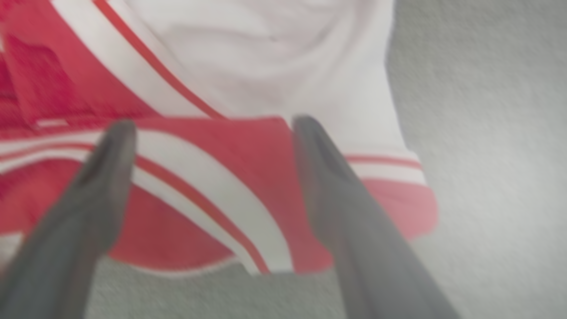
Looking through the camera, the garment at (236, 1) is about five inches away.
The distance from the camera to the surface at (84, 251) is three inches.
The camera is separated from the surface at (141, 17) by five inches.
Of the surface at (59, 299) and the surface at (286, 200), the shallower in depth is the surface at (59, 299).
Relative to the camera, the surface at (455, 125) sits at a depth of seven inches.
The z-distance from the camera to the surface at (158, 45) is five inches.
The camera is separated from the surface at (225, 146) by five inches.
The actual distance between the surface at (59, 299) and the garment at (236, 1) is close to four inches.
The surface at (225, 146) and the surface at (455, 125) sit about four inches from each other.
